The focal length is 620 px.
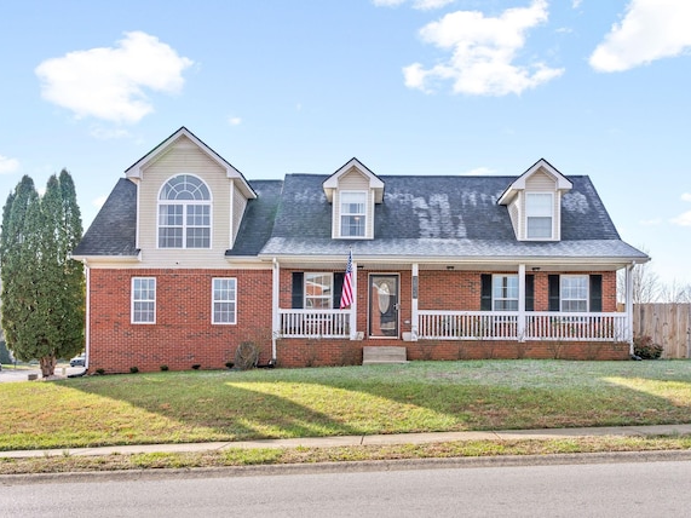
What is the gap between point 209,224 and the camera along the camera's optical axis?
19997 millimetres

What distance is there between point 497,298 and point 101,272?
12.7 m

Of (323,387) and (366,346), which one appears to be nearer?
(323,387)

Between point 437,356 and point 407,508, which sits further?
point 437,356

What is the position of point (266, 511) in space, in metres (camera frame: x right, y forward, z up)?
(-0.82, 6.49, -2.63)

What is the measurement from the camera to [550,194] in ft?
65.3

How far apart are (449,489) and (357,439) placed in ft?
8.59

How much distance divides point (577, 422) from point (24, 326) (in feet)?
54.2

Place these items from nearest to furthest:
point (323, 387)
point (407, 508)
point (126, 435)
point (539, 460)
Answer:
point (407, 508)
point (539, 460)
point (126, 435)
point (323, 387)

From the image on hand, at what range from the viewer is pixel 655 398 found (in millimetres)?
11313

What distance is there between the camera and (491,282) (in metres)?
20.0

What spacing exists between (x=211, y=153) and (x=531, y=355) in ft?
38.2

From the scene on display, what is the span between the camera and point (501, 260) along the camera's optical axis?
735 inches

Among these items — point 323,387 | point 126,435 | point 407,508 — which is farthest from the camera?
point 323,387

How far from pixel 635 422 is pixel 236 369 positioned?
37.4 feet

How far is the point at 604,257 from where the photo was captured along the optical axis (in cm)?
1829

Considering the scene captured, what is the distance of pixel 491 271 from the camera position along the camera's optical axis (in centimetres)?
1998

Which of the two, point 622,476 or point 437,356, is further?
point 437,356

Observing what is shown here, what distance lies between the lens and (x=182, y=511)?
660cm

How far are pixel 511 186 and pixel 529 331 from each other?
15.7ft

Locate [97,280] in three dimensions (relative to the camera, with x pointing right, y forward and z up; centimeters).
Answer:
(-783, 1984, -67)

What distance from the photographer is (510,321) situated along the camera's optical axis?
61.4ft

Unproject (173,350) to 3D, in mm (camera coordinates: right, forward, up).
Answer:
(-5377, 19618, -2863)
